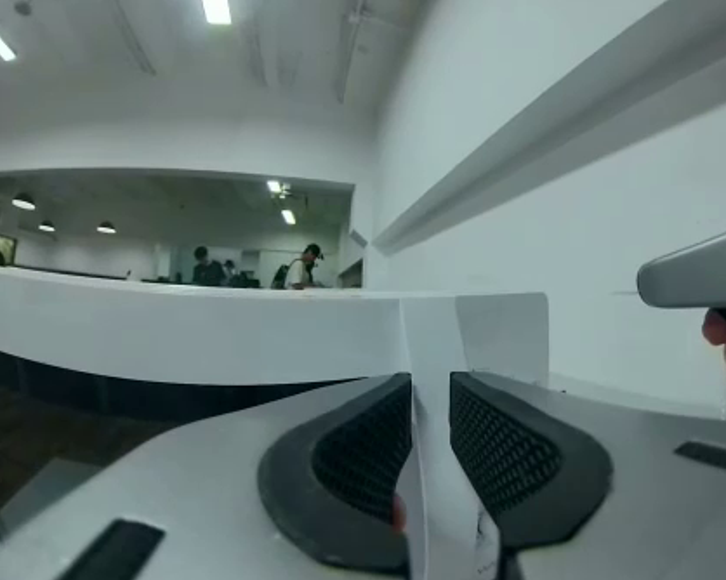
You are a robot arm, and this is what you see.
the surface at (424, 266) depth estimate (cm)	164
depth to the surface at (369, 268) (cm)	269
depth excess of the surface at (184, 209) over the surface at (360, 172) (cm)	225
the surface at (204, 113) to the surface at (565, 190) depth separation (cm)	181
